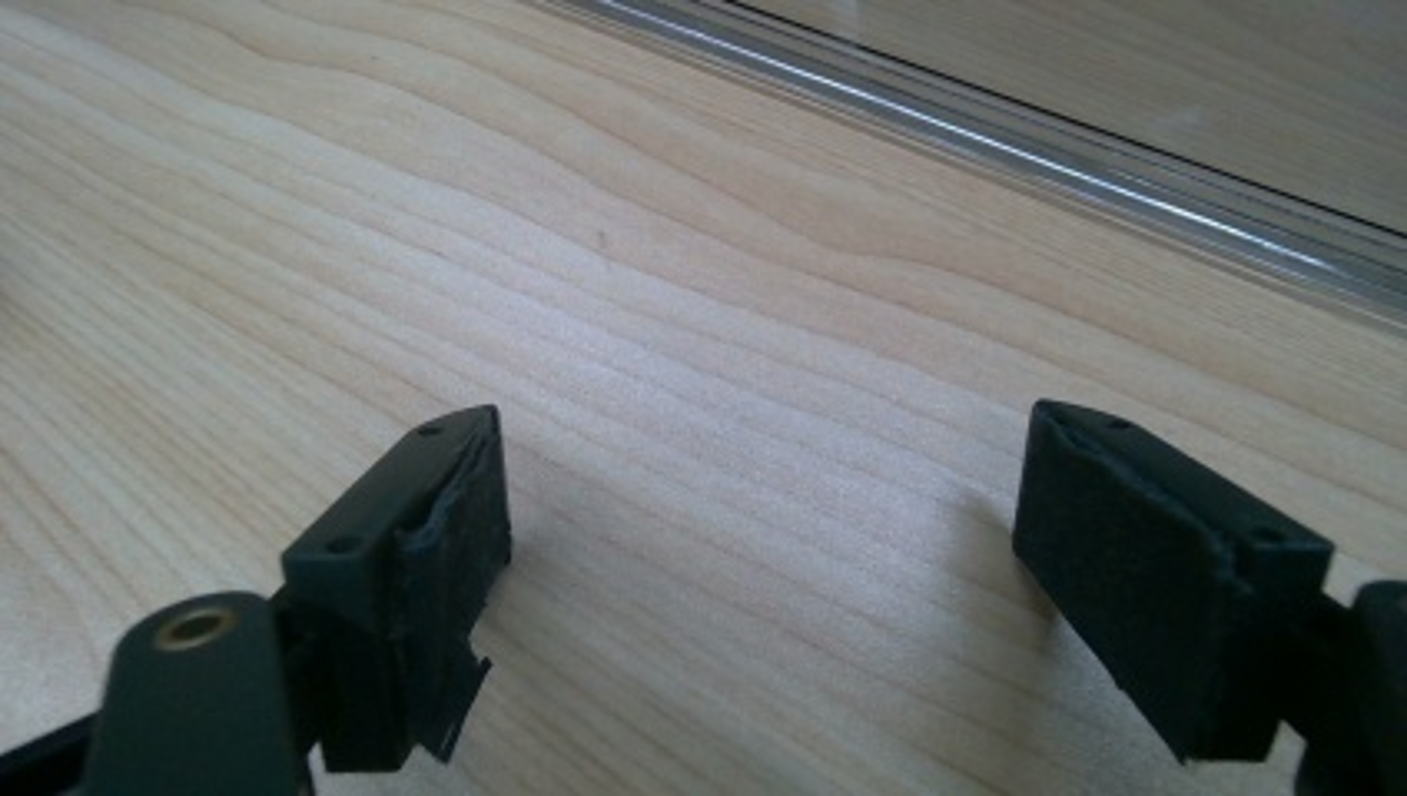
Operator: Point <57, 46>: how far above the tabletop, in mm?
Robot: It's 0 millimeters up.
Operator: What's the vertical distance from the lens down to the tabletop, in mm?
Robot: The camera is at 101 millimeters.
